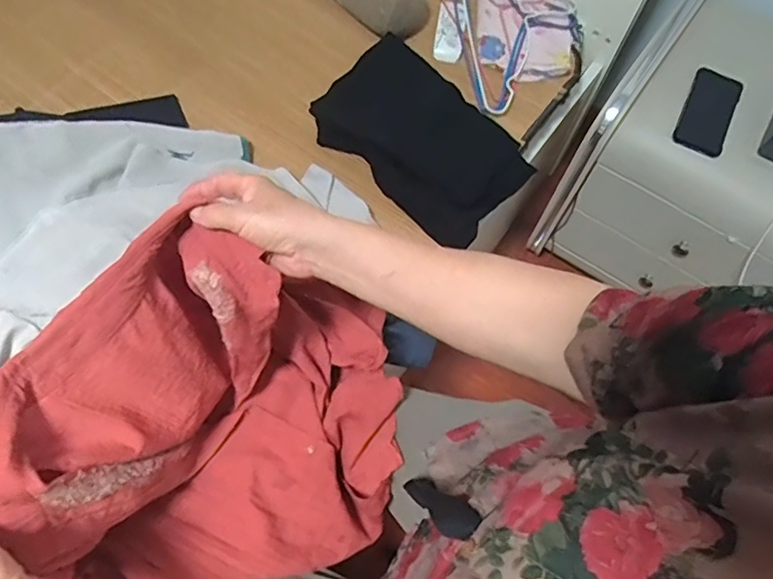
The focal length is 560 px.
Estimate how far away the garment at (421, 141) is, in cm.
90.9
